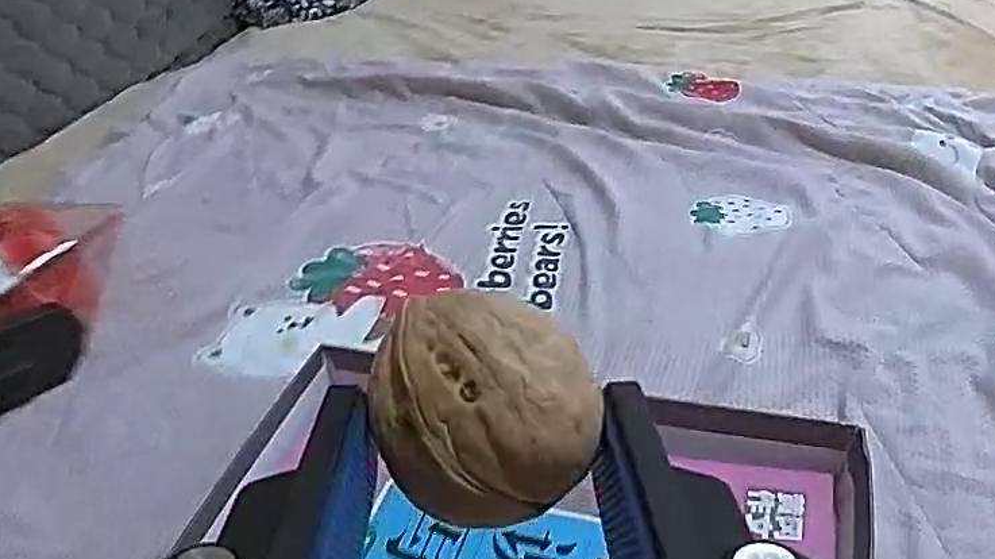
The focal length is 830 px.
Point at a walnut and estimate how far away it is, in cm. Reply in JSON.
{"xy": [483, 405], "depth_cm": 10.0}
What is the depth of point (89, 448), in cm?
43.0
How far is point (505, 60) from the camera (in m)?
0.965
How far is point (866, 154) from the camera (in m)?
0.670
